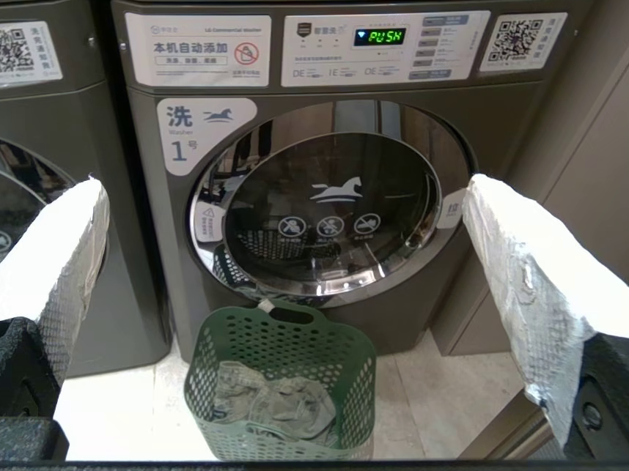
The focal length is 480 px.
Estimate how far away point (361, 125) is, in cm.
76.6
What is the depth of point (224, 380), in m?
1.185
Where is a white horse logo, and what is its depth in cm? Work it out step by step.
Location: (336, 193)
Endpoints: (309, 197), (354, 189)
Apparent size = sqrt((354 - 309)^2 + (197 - 189)^2) = 46 px
Real size ≈ 8.5 cm
Depth = focal length * real size / apparent size = 480 * 8.5 / 46 = 88.7 cm
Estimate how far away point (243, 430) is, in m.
0.963
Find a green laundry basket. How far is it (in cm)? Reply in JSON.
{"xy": [316, 349], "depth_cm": 114.8}
